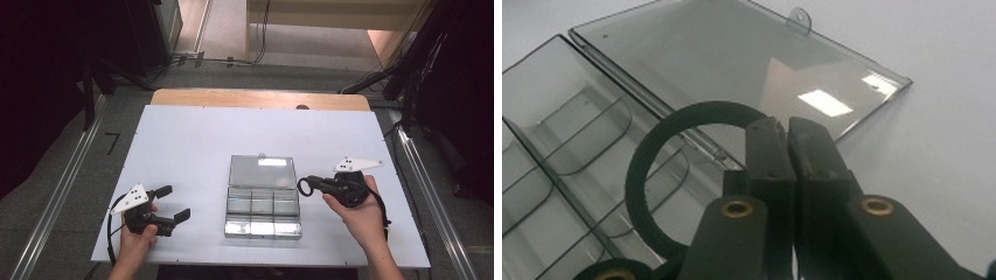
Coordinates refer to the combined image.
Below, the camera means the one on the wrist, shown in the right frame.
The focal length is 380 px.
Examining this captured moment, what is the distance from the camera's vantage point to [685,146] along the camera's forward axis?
0.227m

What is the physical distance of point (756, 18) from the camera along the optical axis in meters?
0.284

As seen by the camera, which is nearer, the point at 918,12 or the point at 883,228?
the point at 883,228

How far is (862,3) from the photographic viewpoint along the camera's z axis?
0.272 meters

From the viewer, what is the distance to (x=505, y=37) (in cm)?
32.7

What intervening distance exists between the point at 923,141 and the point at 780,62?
4.10 inches

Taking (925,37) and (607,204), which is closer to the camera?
(607,204)

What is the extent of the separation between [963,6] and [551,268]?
0.985 ft

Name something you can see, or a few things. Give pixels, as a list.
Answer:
- ring (638,174)

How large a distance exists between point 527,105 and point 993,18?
30.7cm

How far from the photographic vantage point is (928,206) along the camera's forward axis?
184mm

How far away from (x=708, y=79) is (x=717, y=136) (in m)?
0.049

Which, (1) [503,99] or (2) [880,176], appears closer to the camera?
(2) [880,176]

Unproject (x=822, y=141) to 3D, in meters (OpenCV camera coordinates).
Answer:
(0.018, 0.001, 0.094)

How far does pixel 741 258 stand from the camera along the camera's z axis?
0.197 ft

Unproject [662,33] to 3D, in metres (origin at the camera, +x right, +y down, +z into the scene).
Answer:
(-0.066, -0.081, 0.292)

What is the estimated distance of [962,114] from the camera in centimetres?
20.9

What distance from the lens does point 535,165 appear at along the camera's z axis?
0.784 ft
